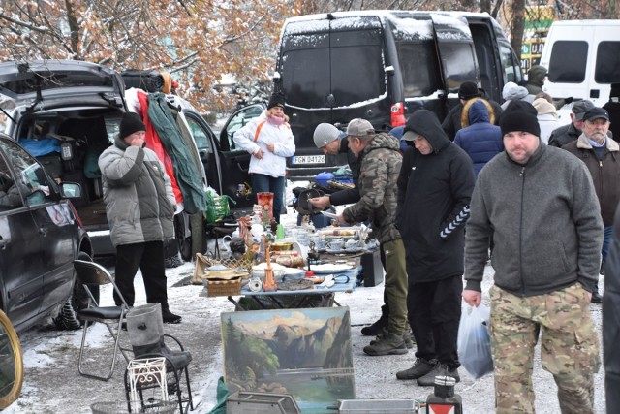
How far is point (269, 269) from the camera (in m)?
10.917
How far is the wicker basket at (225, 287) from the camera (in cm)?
1108.3
